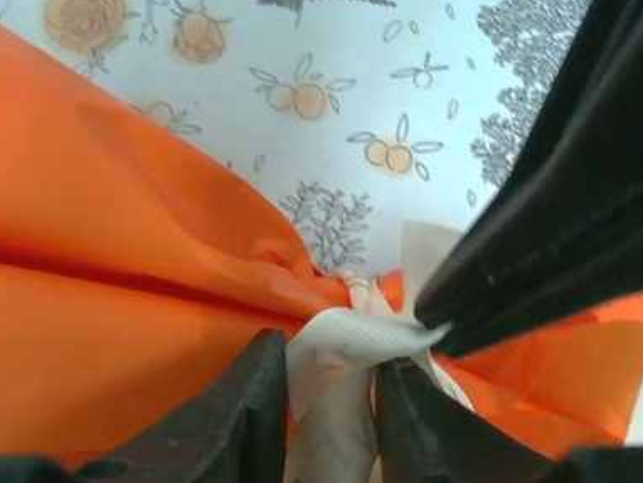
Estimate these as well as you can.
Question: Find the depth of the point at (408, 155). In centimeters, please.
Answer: About 23.0cm.

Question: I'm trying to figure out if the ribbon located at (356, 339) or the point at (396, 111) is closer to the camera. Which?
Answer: The ribbon located at (356, 339).

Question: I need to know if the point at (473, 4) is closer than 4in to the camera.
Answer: No.

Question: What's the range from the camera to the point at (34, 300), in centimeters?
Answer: About 13.1cm.

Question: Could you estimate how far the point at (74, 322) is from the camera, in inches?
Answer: About 5.2in.

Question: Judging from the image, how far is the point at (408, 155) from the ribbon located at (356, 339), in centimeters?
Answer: About 11.4cm.

